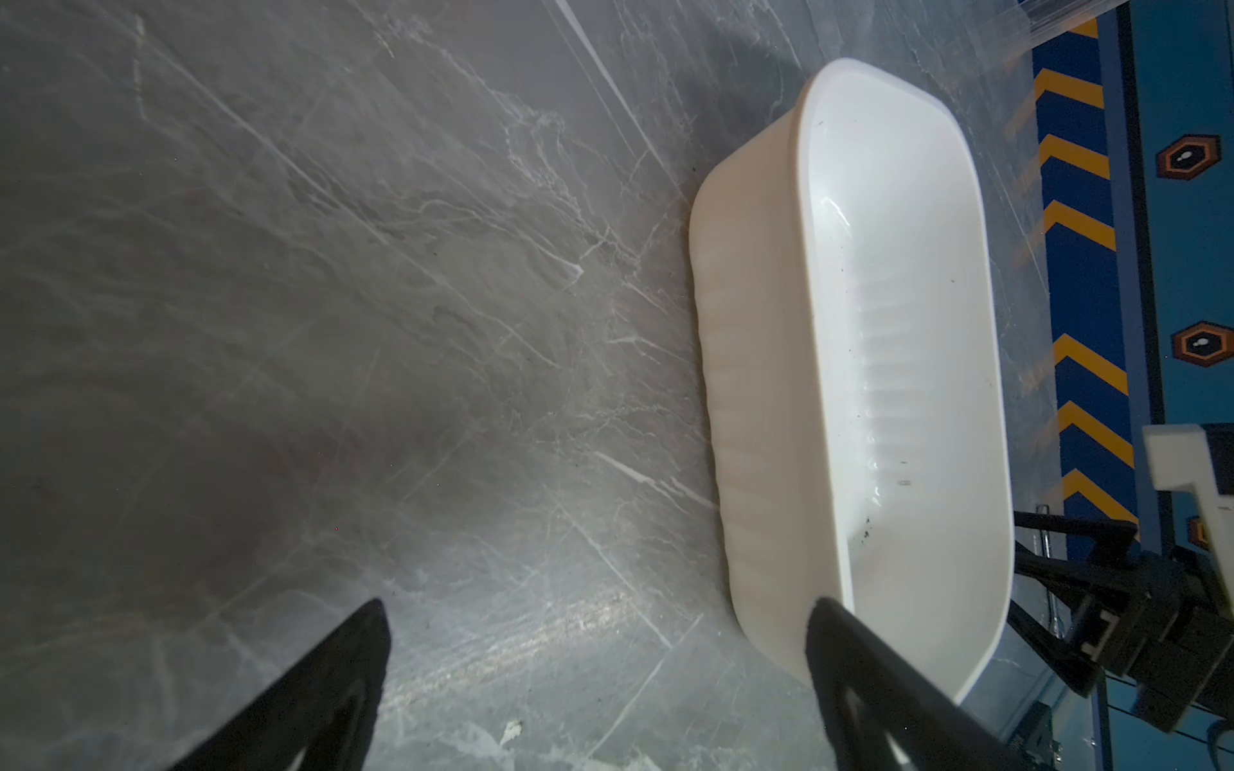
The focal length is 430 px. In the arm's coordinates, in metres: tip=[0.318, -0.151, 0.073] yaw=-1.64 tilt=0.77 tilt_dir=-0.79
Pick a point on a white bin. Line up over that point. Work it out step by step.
White bin: at (894, 335)
Where the gripper would land: (502, 554)
Error right in the picture ≈ 0.235 m
Error up in the picture ≈ 0.088 m
Picture right, in the arm's axes = (cos(yaw), sin(yaw)) = (cos(-1.64), sin(-1.64)) = (-0.069, -0.998)
Picture up, in the arm's axes = (-sin(yaw), cos(yaw)) = (0.998, -0.069)
Move = error right * picture right + error up * picture up = 0.235 * (-0.069, -0.998) + 0.088 * (0.998, -0.069) = (0.072, -0.241) m
Target = tip + move = (0.318, -0.151) + (0.072, -0.241) = (0.390, -0.392) m
Length of the move = sqrt(0.072^2 + (-0.241)^2) = 0.252 m
Lined up before the move (within 0.02 m)? 0.252 >= 0.02, so no
